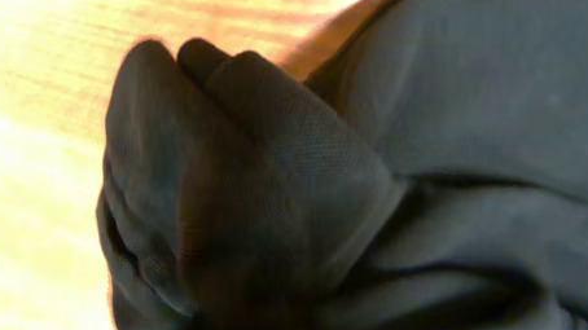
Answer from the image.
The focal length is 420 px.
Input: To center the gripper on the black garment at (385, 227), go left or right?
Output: right
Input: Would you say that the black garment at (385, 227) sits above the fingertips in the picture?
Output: yes
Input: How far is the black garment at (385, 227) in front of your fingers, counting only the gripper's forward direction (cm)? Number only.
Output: 10.9
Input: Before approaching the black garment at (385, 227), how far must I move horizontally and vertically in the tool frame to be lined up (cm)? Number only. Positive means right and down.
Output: (6.7, 5.3)
